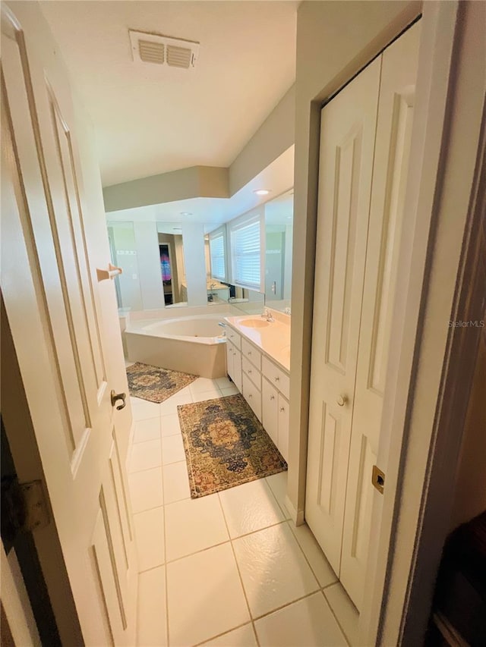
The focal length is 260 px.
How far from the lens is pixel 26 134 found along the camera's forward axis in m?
0.51

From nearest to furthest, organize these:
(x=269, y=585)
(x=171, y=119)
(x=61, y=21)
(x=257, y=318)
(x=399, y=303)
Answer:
(x=399, y=303), (x=61, y=21), (x=269, y=585), (x=171, y=119), (x=257, y=318)

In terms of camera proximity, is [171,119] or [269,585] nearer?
[269,585]

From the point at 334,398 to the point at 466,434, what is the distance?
61cm

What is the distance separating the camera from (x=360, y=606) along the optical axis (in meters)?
1.09

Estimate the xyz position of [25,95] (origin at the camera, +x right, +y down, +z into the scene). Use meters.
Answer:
(-0.45, -0.47, 0.53)

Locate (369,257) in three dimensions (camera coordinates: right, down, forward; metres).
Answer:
(0.43, -0.23, 0.87)

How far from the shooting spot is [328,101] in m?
1.02

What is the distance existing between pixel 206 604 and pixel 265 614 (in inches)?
10.8

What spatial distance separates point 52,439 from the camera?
1.62 feet

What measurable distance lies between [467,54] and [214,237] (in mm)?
4640

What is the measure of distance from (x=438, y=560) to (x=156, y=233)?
4608 mm

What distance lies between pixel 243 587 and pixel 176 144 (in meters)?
2.93

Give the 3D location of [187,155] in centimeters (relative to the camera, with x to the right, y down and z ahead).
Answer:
(-50, -153, 231)

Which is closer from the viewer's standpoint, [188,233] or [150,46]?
[150,46]

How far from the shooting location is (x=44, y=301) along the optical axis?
545 millimetres

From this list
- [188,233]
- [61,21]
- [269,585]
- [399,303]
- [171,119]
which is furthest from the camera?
[188,233]

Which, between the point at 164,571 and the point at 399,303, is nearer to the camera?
the point at 399,303

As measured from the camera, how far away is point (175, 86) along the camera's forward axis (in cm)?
142

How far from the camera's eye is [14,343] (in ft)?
1.32

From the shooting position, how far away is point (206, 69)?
1.29 m

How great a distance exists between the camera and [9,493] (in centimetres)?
42

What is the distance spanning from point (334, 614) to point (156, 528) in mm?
1012
